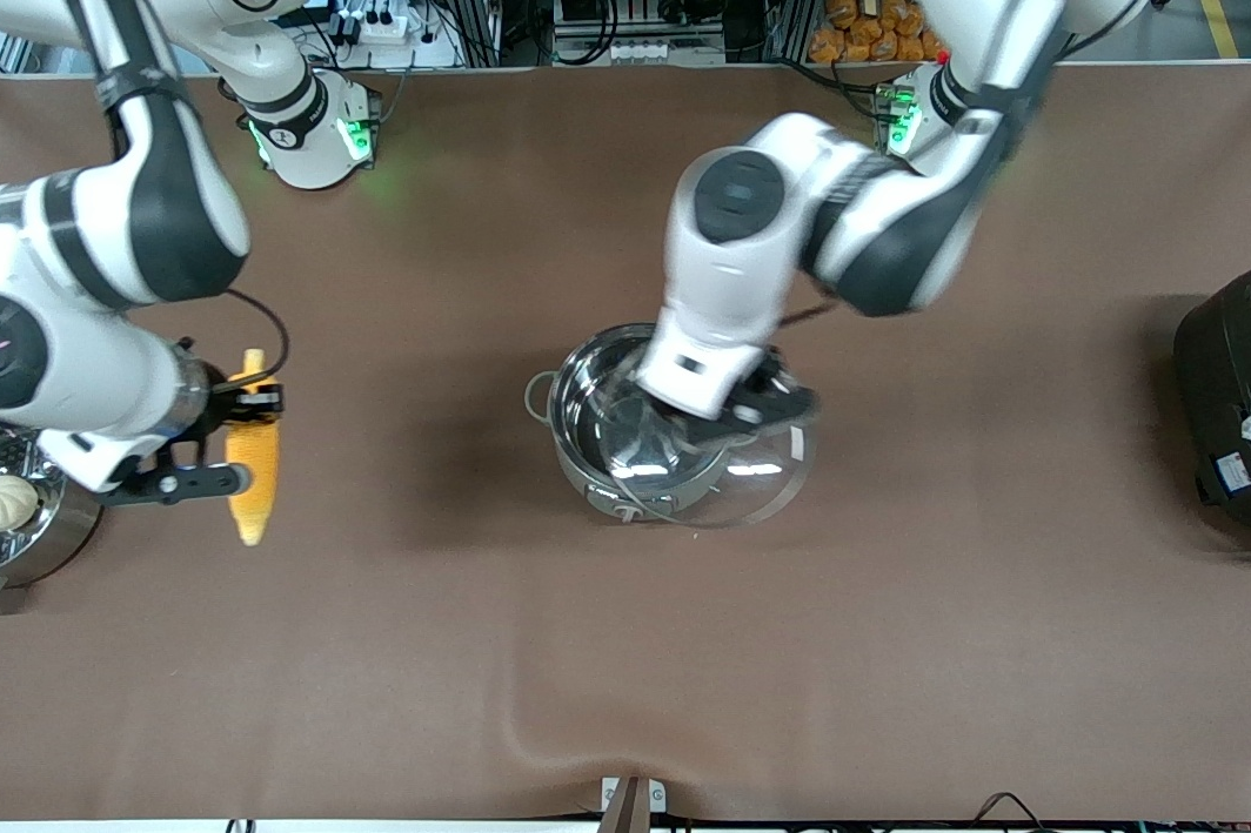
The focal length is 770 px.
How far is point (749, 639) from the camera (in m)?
1.02
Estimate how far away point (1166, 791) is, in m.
0.94
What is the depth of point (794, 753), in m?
0.97
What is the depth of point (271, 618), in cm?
104.4
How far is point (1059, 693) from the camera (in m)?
0.99
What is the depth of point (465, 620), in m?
1.04
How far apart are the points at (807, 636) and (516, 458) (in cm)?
46.6
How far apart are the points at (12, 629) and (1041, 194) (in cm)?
164.1
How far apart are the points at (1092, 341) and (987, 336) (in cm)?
15.7
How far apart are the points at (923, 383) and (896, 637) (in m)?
0.37
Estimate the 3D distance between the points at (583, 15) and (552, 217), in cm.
117.3
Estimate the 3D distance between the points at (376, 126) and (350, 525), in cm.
69.0
